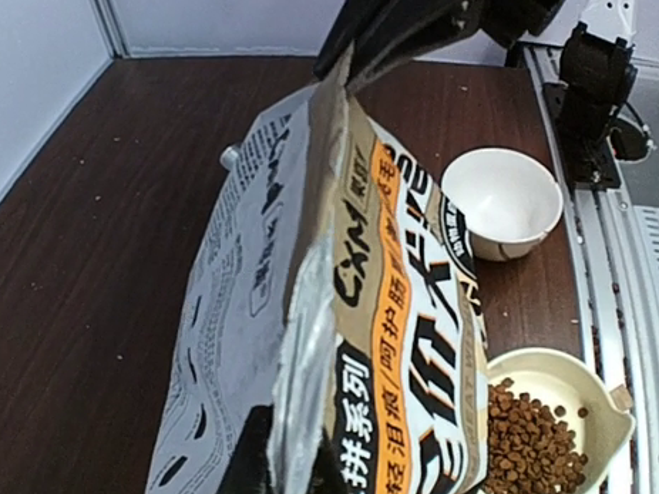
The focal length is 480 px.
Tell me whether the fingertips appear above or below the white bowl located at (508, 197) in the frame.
Below.
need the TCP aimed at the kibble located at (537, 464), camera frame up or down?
Down.
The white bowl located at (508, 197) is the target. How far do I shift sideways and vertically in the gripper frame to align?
9.0 inches to the right and 4.5 inches down.
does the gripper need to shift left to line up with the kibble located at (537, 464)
No.
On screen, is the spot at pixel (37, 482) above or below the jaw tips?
Below.
